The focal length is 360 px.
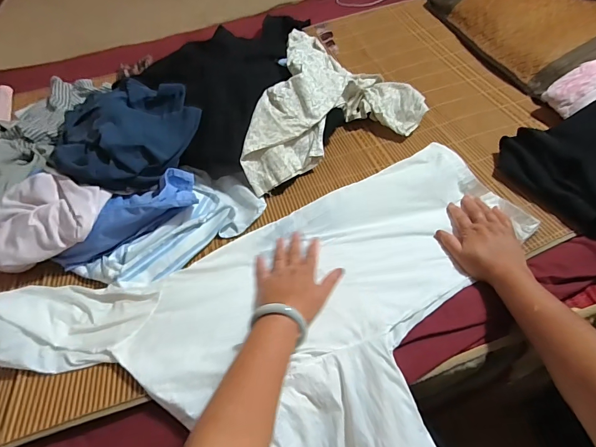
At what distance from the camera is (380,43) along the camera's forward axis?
104.1 centimetres

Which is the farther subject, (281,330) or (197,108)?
(197,108)

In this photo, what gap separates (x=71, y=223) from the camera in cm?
60.6

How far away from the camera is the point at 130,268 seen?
600mm

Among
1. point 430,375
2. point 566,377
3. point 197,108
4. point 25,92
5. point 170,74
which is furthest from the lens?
point 25,92

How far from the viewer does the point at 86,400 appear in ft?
1.638

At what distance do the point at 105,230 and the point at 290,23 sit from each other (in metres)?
0.836

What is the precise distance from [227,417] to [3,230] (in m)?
0.527

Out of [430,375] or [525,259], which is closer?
[430,375]

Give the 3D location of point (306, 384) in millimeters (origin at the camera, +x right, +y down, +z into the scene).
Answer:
(12, 200, 460)

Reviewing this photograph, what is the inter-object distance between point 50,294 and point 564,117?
0.982 meters

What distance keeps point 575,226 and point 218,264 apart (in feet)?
1.855

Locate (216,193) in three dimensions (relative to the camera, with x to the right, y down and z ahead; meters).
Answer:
(-0.149, -0.057, 0.695)

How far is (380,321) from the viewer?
50.0 centimetres

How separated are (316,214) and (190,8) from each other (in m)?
1.235

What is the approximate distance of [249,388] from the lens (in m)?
0.378

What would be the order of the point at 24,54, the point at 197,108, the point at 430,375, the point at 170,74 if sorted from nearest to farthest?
the point at 430,375
the point at 197,108
the point at 170,74
the point at 24,54

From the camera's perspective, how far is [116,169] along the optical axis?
2.138 ft

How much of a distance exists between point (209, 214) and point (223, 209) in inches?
1.02

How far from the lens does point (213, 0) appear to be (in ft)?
4.774

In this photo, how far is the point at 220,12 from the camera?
53.98 inches

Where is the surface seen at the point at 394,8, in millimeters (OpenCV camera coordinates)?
(317, -700, 1140)

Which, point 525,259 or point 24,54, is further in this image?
point 24,54
